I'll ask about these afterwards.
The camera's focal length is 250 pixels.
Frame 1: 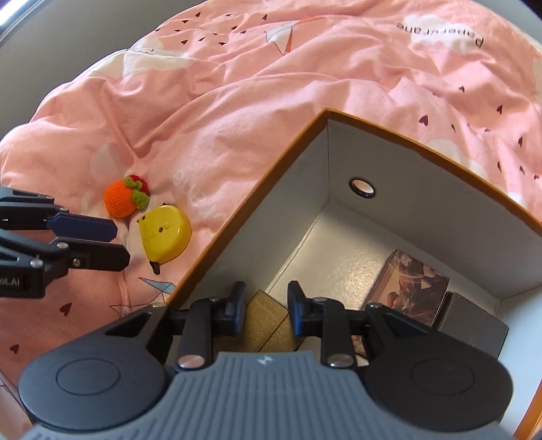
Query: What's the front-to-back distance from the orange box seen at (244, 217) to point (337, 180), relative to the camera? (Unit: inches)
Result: 3.0
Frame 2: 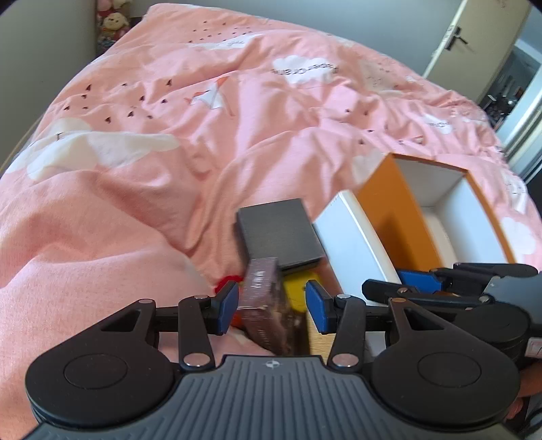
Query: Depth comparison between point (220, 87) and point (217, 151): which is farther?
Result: point (220, 87)
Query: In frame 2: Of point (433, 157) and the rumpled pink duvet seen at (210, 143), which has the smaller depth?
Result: rumpled pink duvet seen at (210, 143)
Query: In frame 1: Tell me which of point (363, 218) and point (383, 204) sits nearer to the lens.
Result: point (383, 204)
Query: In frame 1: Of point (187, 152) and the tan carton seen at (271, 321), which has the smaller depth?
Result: tan carton seen at (271, 321)
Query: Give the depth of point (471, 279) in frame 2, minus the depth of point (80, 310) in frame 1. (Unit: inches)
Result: -1.4
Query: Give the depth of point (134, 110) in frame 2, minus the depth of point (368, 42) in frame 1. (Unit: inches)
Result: 2.4
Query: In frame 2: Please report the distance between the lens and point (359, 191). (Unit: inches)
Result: 13.7
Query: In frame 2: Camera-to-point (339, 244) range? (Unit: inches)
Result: 9.5
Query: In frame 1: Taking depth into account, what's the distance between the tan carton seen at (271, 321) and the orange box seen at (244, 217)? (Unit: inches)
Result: 2.5
